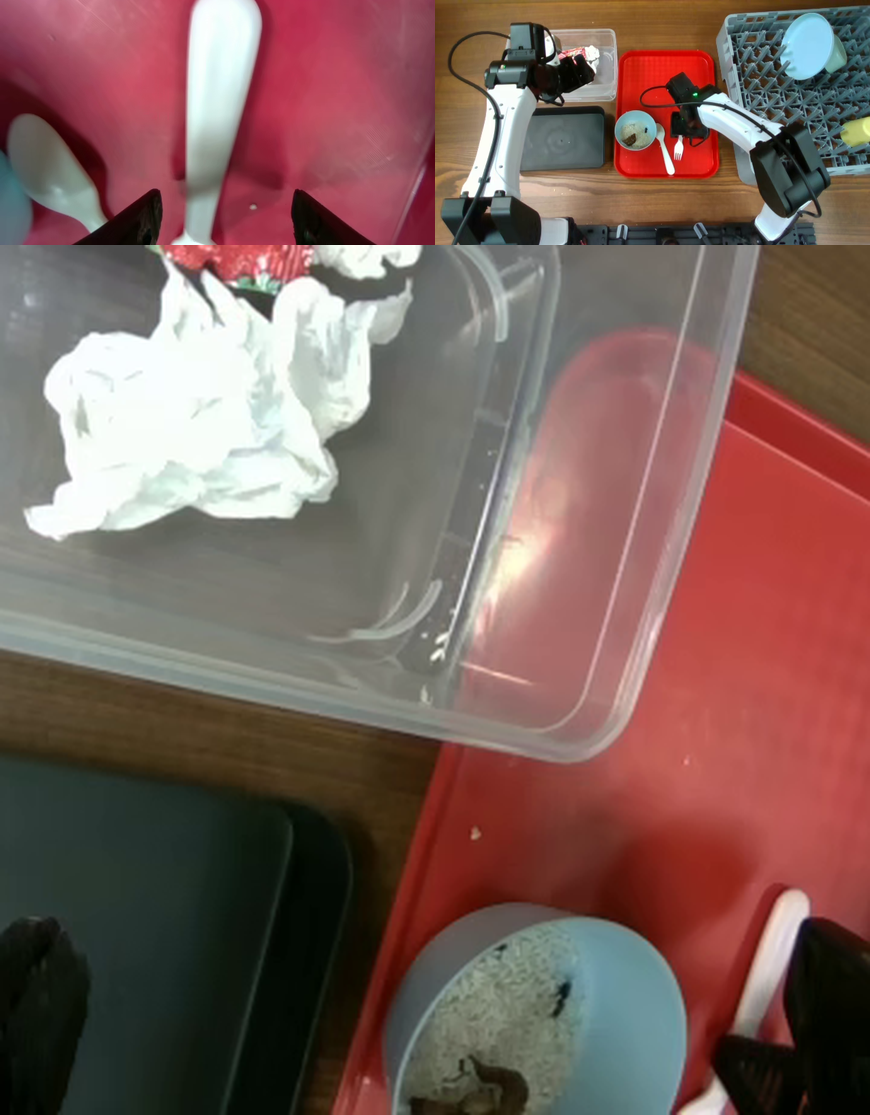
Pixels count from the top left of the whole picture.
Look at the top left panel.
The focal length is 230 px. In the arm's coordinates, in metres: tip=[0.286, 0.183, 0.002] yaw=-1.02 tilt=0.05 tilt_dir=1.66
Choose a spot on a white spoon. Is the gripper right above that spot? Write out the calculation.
White spoon: at (49, 174)
Spot straight below the gripper: (227, 182)
Error right in the picture ≈ -0.080 m
Error up in the picture ≈ 0.004 m
Picture right, in the arm's axes = (cos(yaw), sin(yaw)) = (cos(-1.02), sin(-1.02)) = (0.523, -0.852)
Picture up, in the arm's axes = (-sin(yaw), cos(yaw)) = (0.852, 0.523)
Move = error right × picture right + error up × picture up = -0.080 × (0.523, -0.852) + 0.004 × (0.852, 0.523) = (-0.038, 0.070) m
Goal = tip + move = (0.286, 0.183) + (-0.038, 0.070) = (0.248, 0.253) m
Distance to move = √((-0.038)² + 0.070²) = 0.080 m
Lined up (within 0.02 m)? 0.080 ≥ 0.02, so no
